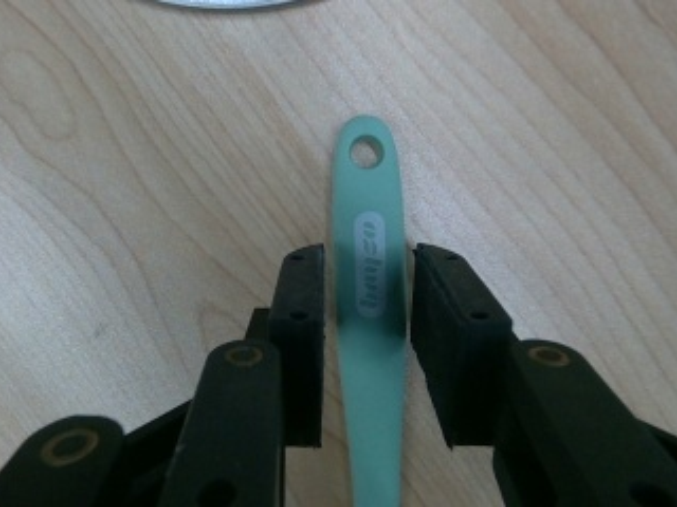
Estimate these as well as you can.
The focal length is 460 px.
Tell which is farther away: the mint-green handle located at column 369, row 263 or pixel column 183, row 243.

pixel column 183, row 243

What's the depth to pixel column 339, row 159?

98 mm

Could you tell me how far apart the mint-green handle located at column 369, row 263 and pixel column 157, row 83 really are?

68 mm

What's the depth to pixel column 157, row 83?

110 mm

